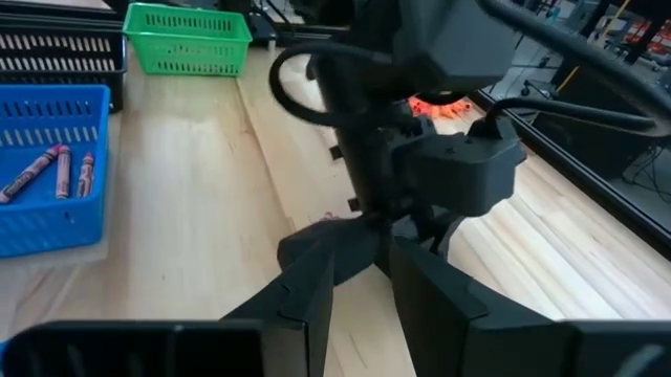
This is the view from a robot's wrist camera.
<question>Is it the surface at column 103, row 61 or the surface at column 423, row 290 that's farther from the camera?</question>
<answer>the surface at column 103, row 61</answer>
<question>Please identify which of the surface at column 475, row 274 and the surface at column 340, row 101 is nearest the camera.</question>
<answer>the surface at column 340, row 101</answer>
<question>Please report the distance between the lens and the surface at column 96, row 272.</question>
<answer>~23.5 centimetres</answer>
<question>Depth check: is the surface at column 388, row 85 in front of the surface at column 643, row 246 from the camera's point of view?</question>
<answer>yes</answer>
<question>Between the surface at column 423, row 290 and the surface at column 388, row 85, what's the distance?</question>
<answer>~11.5 centimetres</answer>
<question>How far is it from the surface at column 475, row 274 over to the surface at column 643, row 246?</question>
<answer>~23.5 centimetres</answer>
